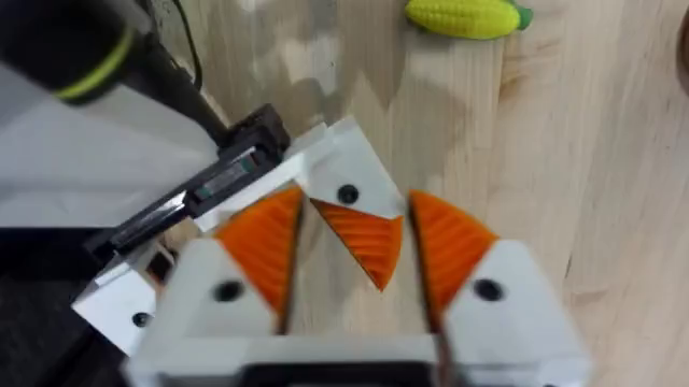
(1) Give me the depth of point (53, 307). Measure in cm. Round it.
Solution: It's about 169 centimetres away.
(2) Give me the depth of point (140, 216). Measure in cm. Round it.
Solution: It's about 18 centimetres away.
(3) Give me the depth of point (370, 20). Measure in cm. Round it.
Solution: It's about 33 centimetres away.
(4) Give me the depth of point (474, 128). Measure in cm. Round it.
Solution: It's about 36 centimetres away.
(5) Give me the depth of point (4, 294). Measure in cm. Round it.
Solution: It's about 167 centimetres away.
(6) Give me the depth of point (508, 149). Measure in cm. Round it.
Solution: It's about 36 centimetres away.
